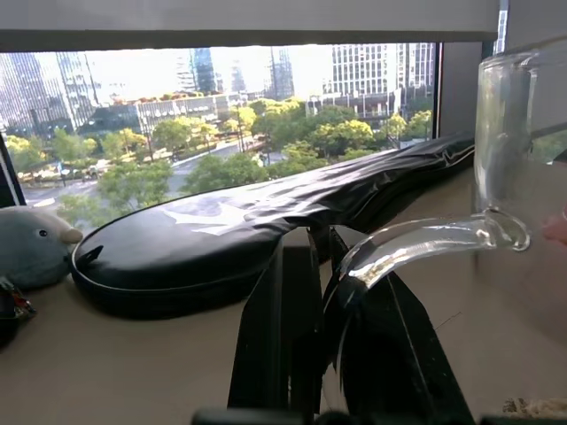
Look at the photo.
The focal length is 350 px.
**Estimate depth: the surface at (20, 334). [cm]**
~28.5 centimeters

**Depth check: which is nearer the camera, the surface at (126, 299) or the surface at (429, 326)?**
The surface at (429, 326)

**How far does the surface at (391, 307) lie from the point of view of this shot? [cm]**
~6.7 centimeters

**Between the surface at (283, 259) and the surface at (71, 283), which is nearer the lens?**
The surface at (283, 259)

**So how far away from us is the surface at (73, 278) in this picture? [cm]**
~33.2 centimeters

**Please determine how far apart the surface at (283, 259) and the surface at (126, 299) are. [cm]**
~26.0 centimeters

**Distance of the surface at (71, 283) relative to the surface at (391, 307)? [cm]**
~39.7 centimeters

